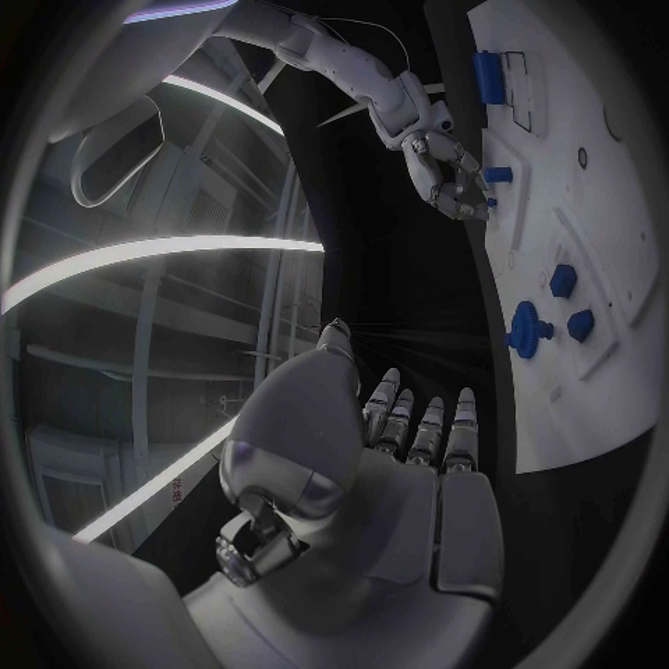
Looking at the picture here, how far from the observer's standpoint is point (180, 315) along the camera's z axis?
159.9 cm

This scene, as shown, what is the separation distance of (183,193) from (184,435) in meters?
2.514

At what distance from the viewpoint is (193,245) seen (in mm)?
1247

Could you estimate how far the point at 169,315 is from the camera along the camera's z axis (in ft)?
4.927

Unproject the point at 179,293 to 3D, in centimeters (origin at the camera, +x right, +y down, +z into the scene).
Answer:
(-171.8, -36.4, 161.5)

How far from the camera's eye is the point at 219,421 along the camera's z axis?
7.294 ft

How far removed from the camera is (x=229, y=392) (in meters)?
2.324

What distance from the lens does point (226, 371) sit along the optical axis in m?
2.182

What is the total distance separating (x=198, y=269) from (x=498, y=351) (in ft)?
8.259

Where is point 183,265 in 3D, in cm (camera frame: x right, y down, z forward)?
(-170.6, -61.9, 163.5)

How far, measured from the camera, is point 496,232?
0.796ft

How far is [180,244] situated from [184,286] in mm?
672

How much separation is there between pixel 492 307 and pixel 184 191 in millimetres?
3010

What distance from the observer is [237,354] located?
7.525ft
